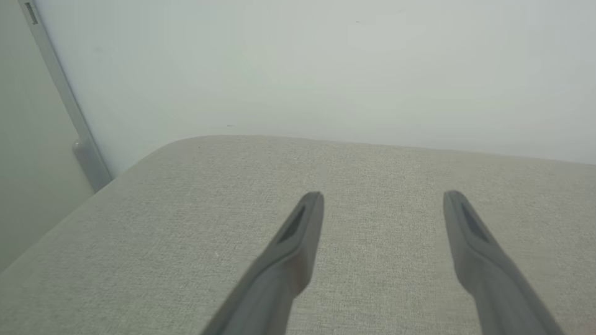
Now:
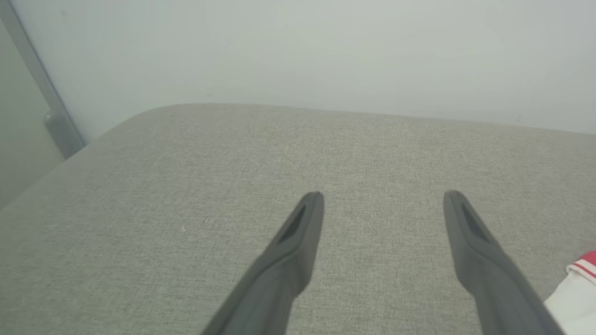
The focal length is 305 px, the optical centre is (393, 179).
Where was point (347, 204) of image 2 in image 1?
[361, 232]
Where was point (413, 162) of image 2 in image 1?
[420, 193]
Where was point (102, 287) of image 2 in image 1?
[147, 307]
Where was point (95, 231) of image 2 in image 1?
[137, 256]
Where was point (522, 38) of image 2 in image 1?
[520, 75]
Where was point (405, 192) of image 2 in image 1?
[413, 221]
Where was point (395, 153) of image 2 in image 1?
[403, 184]
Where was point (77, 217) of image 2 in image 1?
[120, 243]
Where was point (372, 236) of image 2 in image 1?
[385, 262]
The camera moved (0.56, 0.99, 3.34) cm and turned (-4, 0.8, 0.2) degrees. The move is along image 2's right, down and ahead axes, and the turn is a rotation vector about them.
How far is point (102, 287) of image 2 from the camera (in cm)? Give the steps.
In image 1: (147, 307)
Lens distortion: too large to triangulate
Estimated depth ≈ 20.2 cm
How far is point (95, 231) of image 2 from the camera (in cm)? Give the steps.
In image 1: (137, 256)
Lens distortion: too large to triangulate
Estimated depth ≈ 23.8 cm
